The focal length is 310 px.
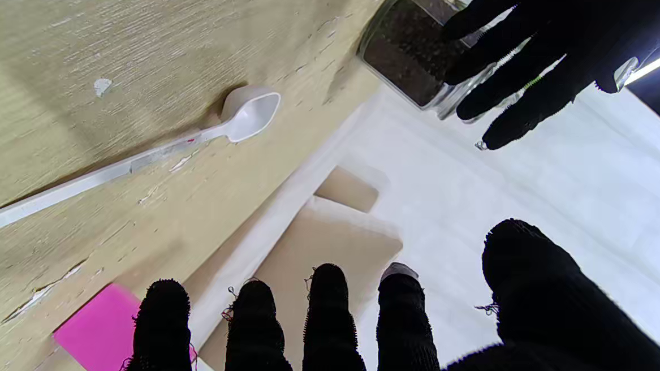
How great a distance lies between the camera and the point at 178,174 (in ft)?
0.782

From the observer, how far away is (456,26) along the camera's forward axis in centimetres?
25.5

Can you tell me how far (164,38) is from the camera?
13.7cm

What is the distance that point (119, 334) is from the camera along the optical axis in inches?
10.22

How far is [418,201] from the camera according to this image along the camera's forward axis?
690 millimetres

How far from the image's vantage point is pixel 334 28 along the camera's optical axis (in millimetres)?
293

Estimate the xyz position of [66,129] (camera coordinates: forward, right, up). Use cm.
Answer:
(12.7, -11.1, 2.3)

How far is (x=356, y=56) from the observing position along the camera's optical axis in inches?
16.49

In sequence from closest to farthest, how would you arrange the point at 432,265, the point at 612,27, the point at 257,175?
the point at 612,27, the point at 257,175, the point at 432,265

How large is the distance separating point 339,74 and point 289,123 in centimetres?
9.7

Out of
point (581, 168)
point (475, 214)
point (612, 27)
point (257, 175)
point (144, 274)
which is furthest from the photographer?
point (581, 168)

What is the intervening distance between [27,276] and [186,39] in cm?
16.2

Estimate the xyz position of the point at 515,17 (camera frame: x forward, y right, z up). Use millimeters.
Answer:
(224, 134, 121)

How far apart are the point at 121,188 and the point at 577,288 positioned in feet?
0.720

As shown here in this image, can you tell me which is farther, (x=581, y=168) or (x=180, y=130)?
(x=581, y=168)

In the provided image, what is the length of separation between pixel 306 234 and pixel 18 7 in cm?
55.1

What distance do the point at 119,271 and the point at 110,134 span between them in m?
0.179

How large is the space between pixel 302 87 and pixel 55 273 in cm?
25.9

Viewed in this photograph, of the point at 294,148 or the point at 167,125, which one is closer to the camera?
the point at 167,125

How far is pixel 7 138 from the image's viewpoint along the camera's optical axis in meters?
0.109

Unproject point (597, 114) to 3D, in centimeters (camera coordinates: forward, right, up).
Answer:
(96.3, 82.9, 22.0)

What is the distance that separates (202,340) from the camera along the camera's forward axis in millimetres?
510

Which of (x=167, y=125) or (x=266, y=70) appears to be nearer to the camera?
(x=167, y=125)
